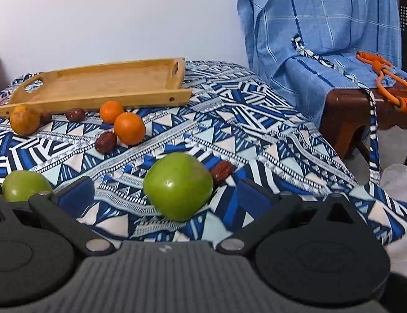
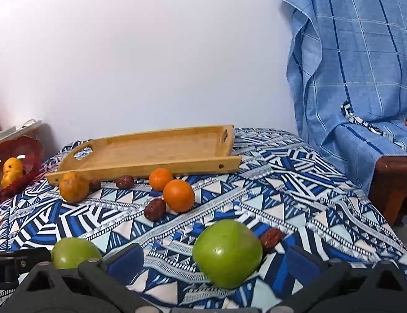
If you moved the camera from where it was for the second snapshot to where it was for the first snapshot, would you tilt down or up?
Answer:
Down
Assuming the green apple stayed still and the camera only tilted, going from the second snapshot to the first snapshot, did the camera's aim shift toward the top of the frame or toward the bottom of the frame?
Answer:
Toward the bottom of the frame
